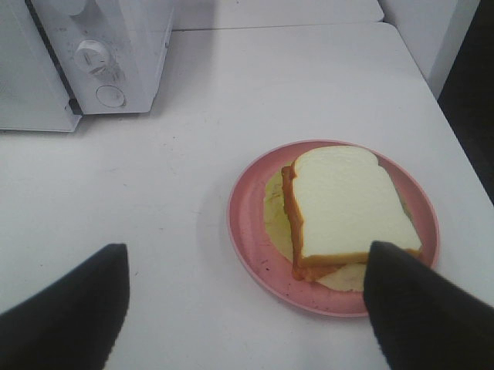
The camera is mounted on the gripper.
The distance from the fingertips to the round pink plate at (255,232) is 286mm.
